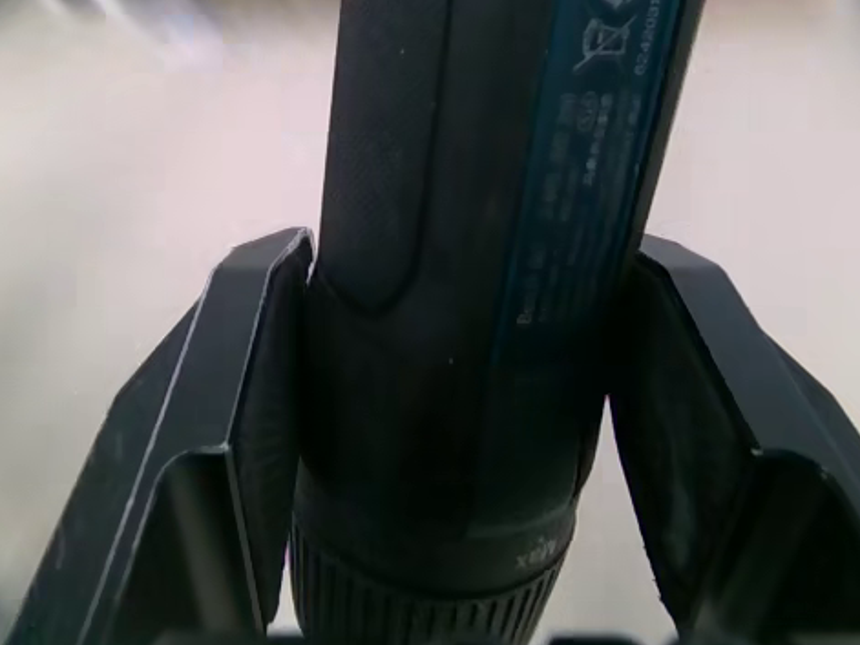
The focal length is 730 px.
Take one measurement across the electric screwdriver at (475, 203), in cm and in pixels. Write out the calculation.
Physical size: about 3.2 cm
Edge pixels: (326, 188), (644, 222)
Size in the image = sqrt((644 - 326)^2 + (222 - 188)^2) = 320 px
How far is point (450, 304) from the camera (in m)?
0.069
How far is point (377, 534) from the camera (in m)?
0.080
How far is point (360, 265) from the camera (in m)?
0.072
